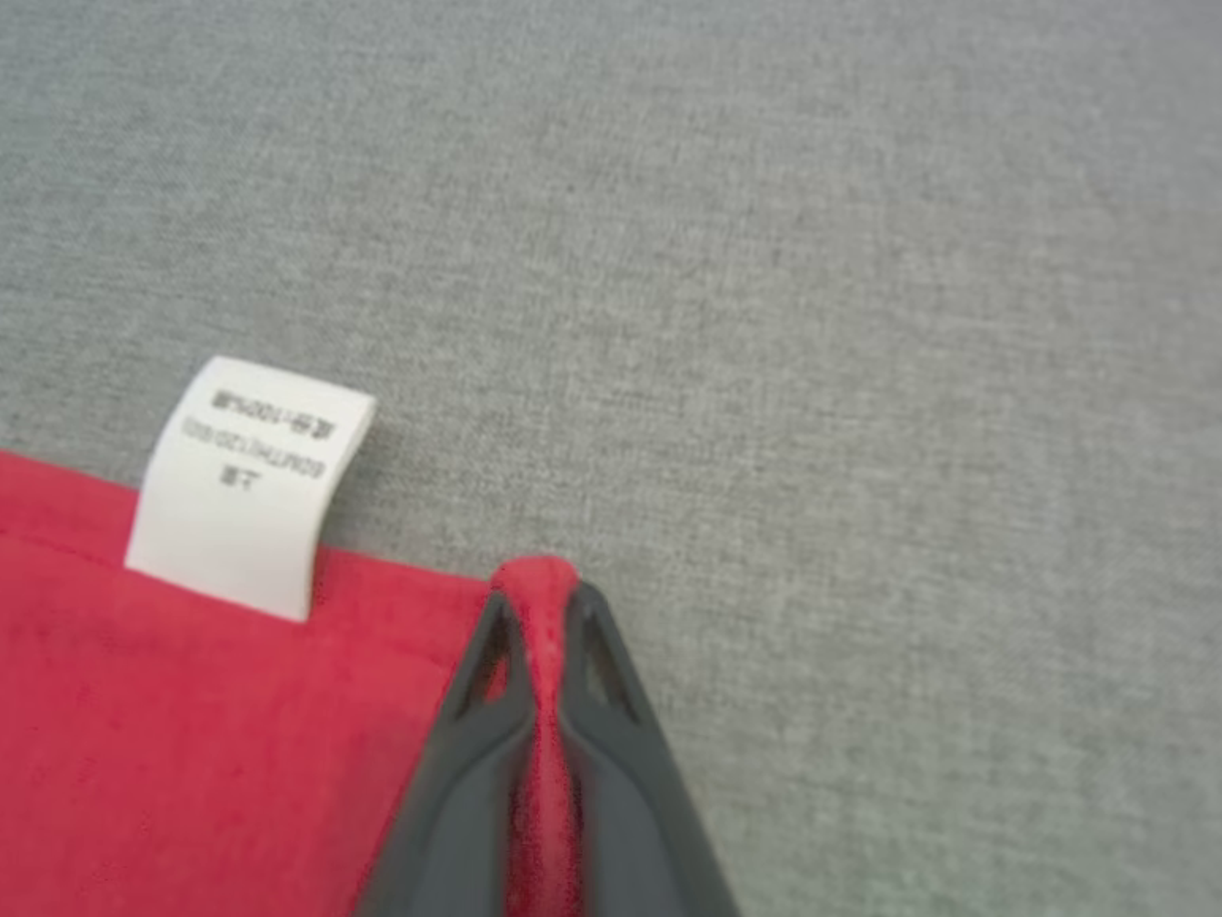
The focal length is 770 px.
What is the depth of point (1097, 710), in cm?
9.7
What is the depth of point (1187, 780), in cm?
9.3
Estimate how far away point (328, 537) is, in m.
0.10
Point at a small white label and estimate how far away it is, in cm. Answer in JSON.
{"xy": [265, 431], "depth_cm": 9.5}
